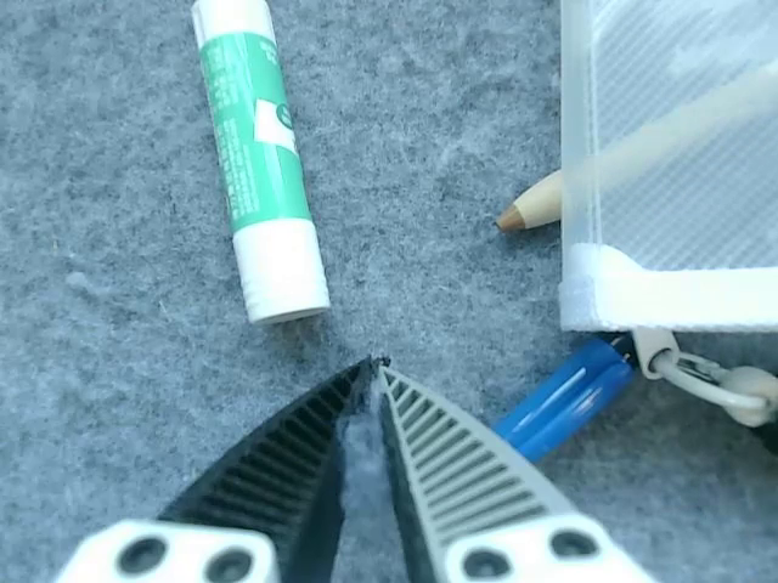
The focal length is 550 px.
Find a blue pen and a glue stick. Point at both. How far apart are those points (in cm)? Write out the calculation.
Blue pen: pixel (592, 377), depth ≈ 12.5 cm
Glue stick: pixel (274, 231), depth ≈ 12.9 cm
Gap across the image ≈ 8.1 cm
Depth gap = 12.9 - 12.5 = 0.4 cm
Distance = sqrt(gap across the image^2 + depth gap^2) = sqrt(8.1^2 + 0.4^2) = 8.1 cm
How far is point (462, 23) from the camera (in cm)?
14.3
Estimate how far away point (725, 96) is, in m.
0.128
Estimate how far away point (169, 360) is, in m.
0.147
